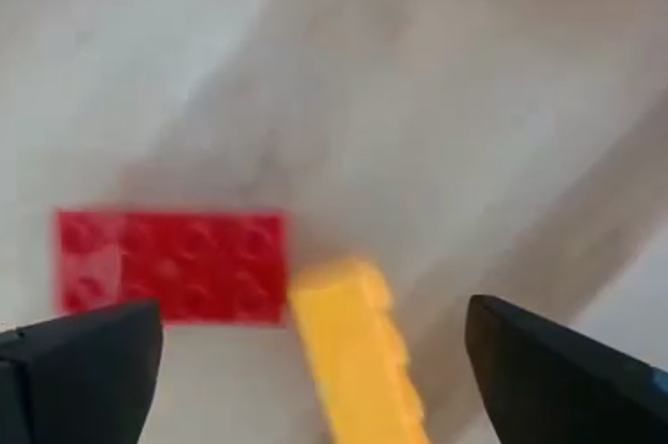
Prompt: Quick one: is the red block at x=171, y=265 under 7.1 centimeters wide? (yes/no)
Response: yes

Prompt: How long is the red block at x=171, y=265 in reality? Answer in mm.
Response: I'd put the red block at x=171, y=265 at 59 millimeters.

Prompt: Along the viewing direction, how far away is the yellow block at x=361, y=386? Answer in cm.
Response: 13.7 centimeters.

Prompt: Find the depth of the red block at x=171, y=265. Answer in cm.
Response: 14.6 centimeters or so.

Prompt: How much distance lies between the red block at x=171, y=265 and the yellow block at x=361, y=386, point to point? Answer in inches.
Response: Straight line: 2.2 inches.

